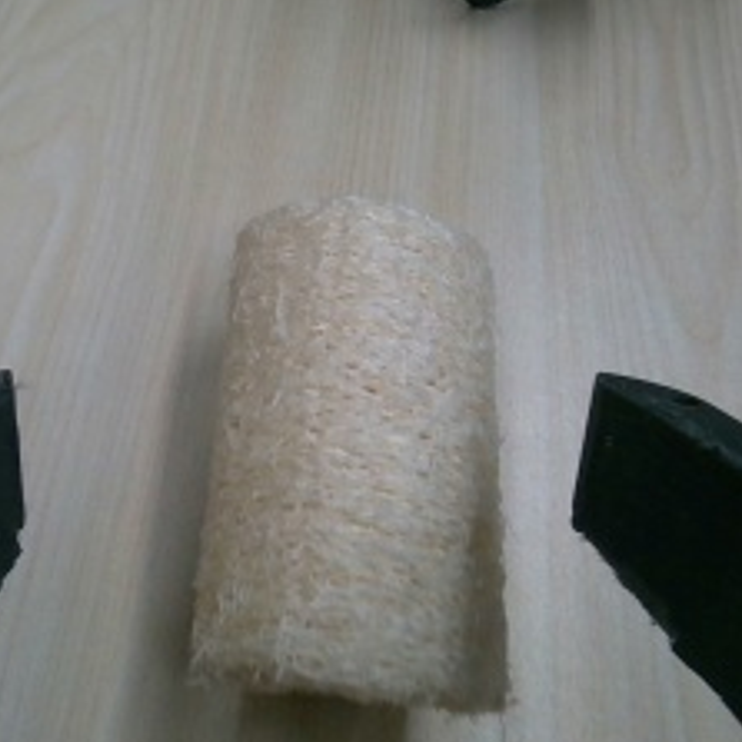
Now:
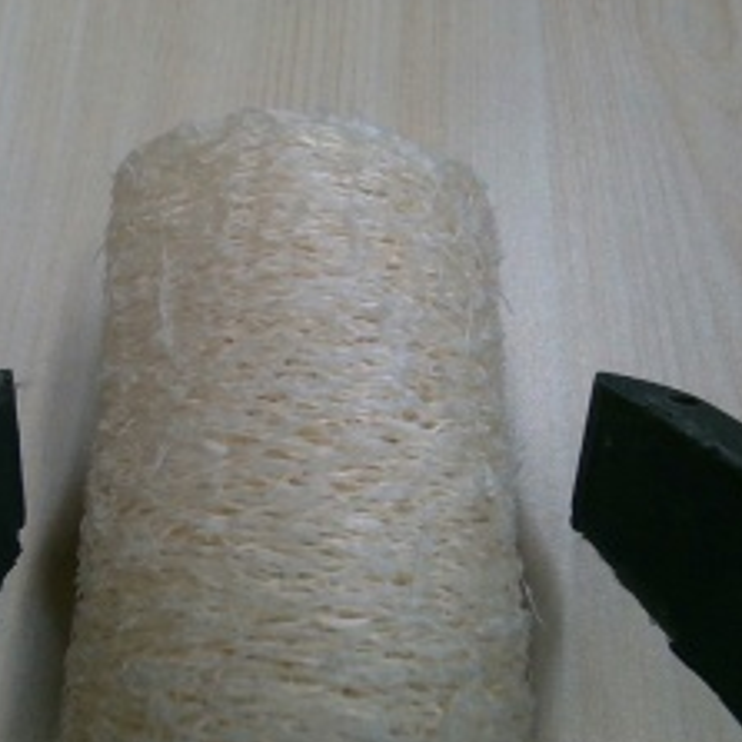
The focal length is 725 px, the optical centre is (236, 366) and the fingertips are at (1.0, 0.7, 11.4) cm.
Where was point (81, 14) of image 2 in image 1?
[196, 121]
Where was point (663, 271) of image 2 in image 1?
[627, 329]
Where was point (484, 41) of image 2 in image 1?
[497, 155]
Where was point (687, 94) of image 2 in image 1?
[650, 202]
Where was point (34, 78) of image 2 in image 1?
[161, 165]
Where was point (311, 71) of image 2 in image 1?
[366, 171]
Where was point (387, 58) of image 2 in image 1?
[423, 165]
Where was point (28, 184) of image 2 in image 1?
[154, 242]
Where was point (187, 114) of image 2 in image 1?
[273, 199]
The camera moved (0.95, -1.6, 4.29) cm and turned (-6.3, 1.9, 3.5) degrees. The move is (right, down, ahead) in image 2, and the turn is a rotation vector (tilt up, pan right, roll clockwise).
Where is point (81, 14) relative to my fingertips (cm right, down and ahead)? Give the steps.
In image 1: (196, 121)
Lens distortion: small
With the camera's turn undone = (196, 121) rotated by (6.3, -1.9, -3.5) degrees = (151, 31)
Parallax in x = 151 - 81 = 70 px
Pixels from centre = 151 - 236 = -85 px
Depth = (focal length * move right - pixels from centre * move ahead) / parallax = (725 * 0.95 - (-85) * 4.29) / 70 = (688.75 - (-364.65)) / 70 = 1053.4 / 70 = 15.0 cm
Right of the camera = (x - centre x) * depth / focal length = (81 - 236) * 15.0 / 725 = -3.2 cm
Down from the camera = (y - centre y) * depth / focal length = (14 - 366) * 15.0 / 725 = -7.3 cm
From the fingertips = (right, down, depth) - fingertips = (-3.2, -7.3, 15.0) - (1.0, 0.7, 11.4) = (-4.2, -8.0, 3.6) cm
Would closing now pinch that exact spot? no
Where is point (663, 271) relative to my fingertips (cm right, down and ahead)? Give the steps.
In image 1: (627, 329)
Lens distortion: small
With the camera's turn undone = (627, 329) rotated by (6.3, -1.9, -3.5) degrees = (596, 227)
Parallax in x = 596 - 663 = -67 px
Pixels from centre = 596 - 236 = 360 px
Depth = (focal length * move right - pixels from centre * move ahead) / parallax = (725 * 0.95 - 360 * 4.29) / (-67) = (688.75 - 1544.4) / (-67) = -855.65 / (-67) = 12.8 cm
Right of the camera = (x - centre x) * depth / focal length = (663 - 236) * 12.8 / 725 = 7.5 cm
Down from the camera = (y - centre y) * depth / focal length = (271 - 366) * 12.8 / 725 = -1.7 cm
From the fingertips = (right, down, depth) - fingertips = (7.5, -1.7, 12.8) - (1.0, 0.7, 11.4) = (6.5, -2.4, 1.4) cm
Would closing now pinch that exact spot? no
